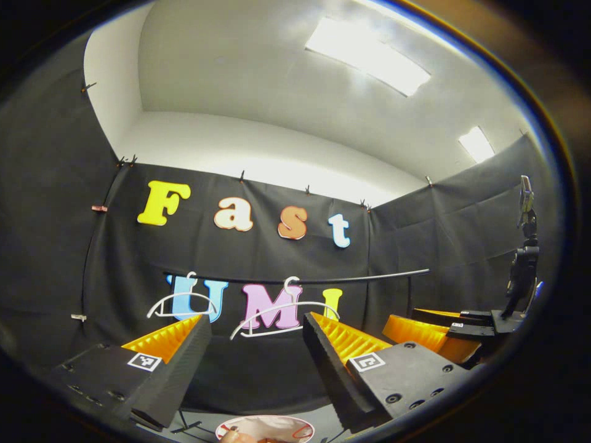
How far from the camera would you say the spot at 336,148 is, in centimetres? Around 227.7 cm
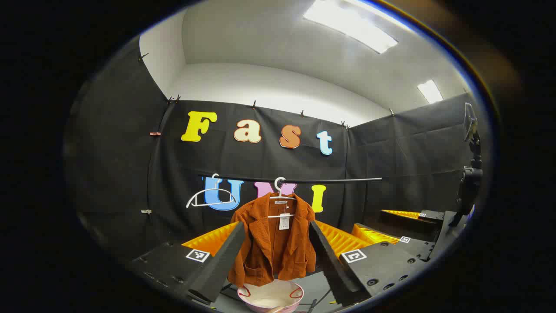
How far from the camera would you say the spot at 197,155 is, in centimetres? Around 95.7 cm
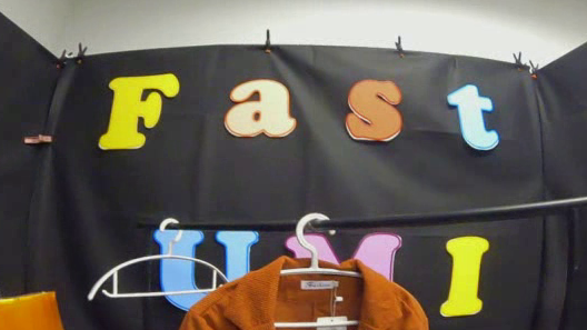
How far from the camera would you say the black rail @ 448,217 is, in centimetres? Around 41.1 cm
